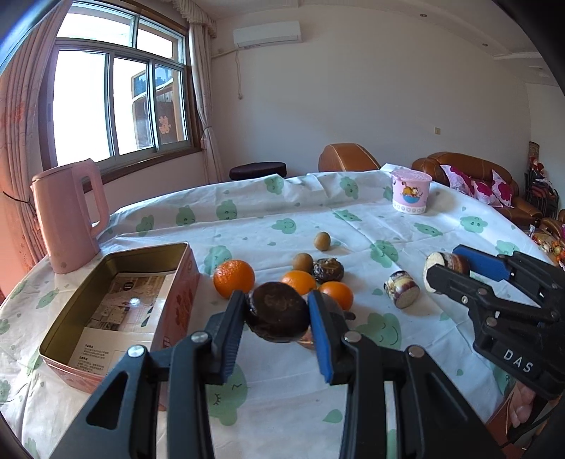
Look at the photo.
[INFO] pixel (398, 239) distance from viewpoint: 31.5 cm
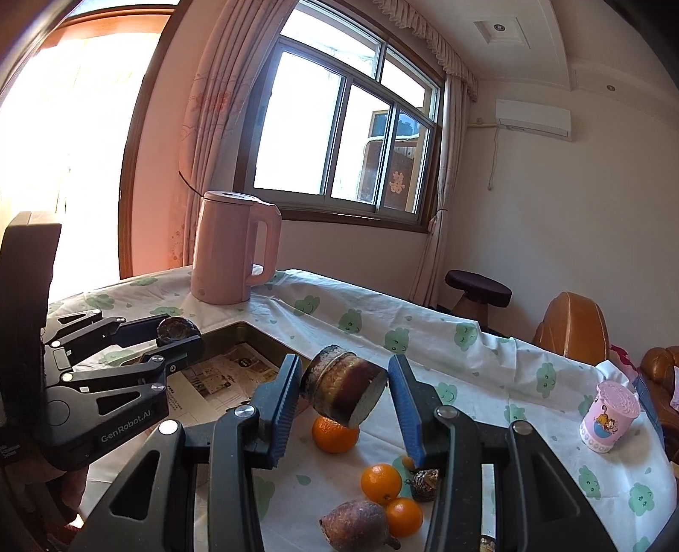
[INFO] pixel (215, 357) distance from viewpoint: 32.8 cm
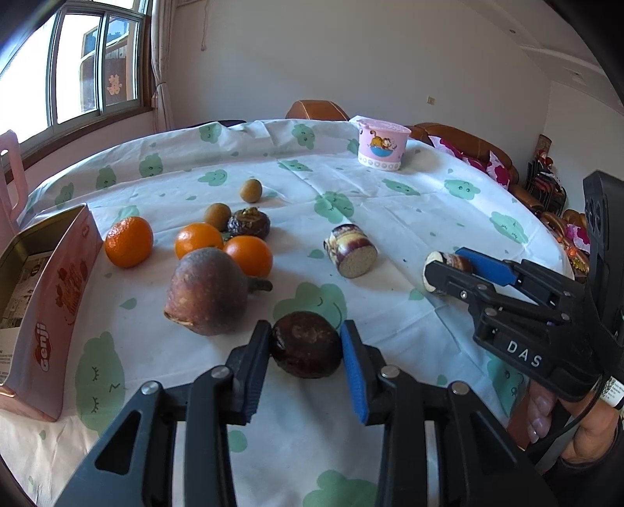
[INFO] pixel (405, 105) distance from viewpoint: 204.5 cm
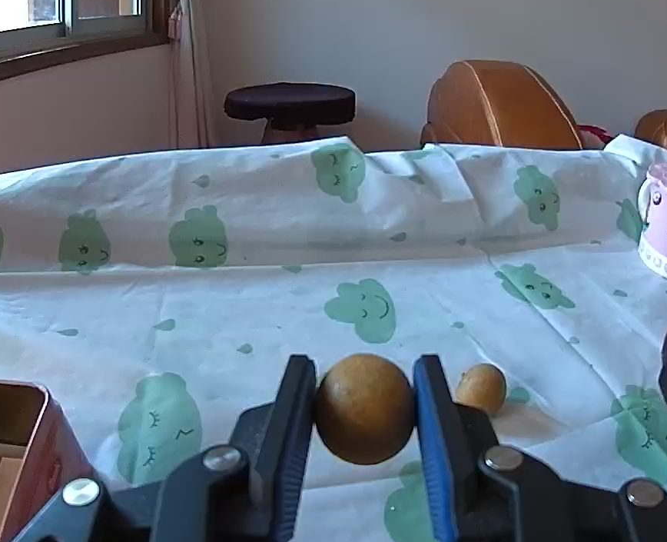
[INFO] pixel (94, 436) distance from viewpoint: 19.3 cm
